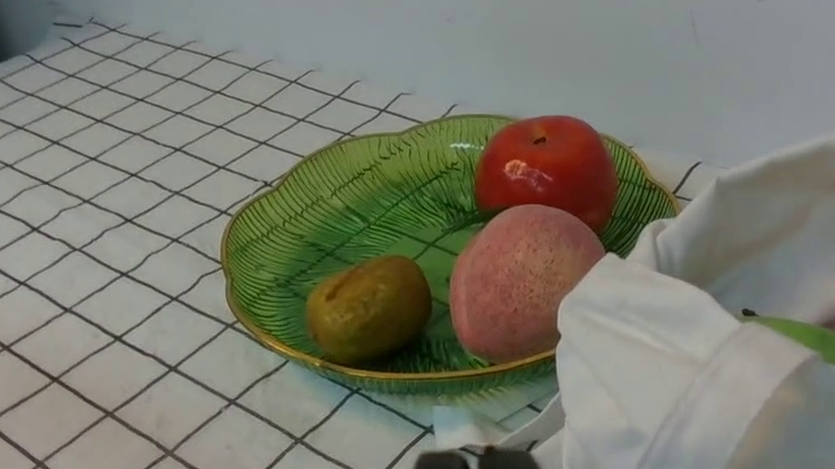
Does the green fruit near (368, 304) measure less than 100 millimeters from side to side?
Yes

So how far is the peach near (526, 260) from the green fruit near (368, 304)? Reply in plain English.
About 86 millimeters, straight-line.

